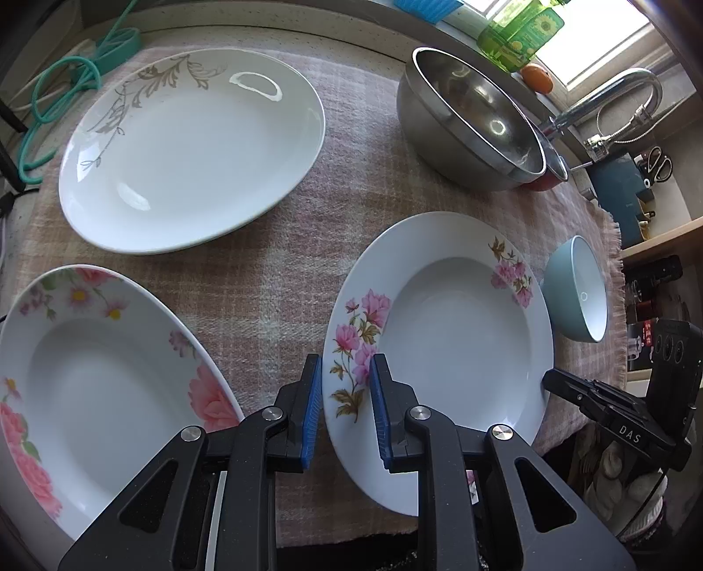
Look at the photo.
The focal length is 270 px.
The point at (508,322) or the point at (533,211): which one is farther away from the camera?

the point at (533,211)

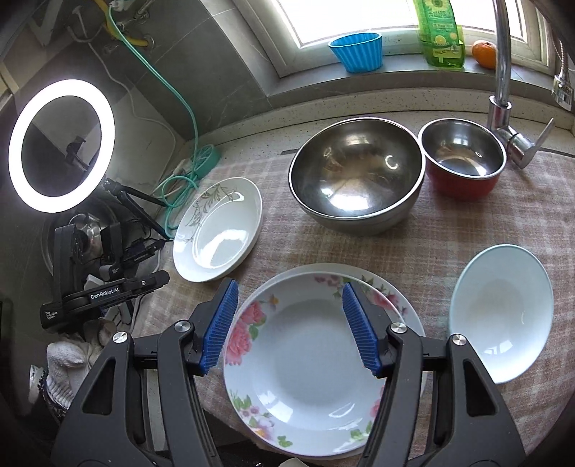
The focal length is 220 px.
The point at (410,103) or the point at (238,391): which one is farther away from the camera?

the point at (410,103)

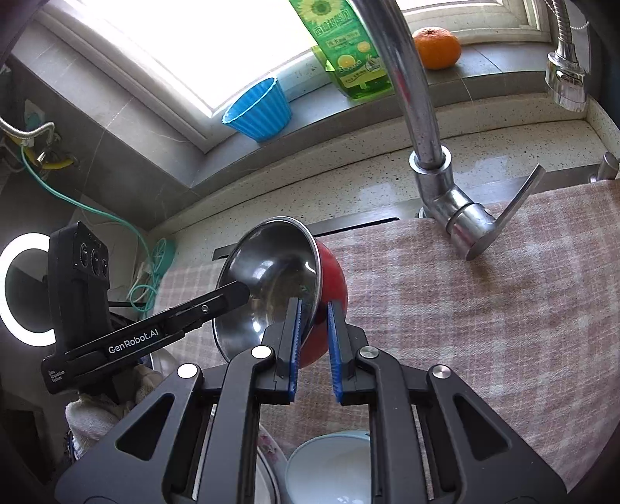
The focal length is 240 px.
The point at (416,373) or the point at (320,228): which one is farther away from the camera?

the point at (320,228)

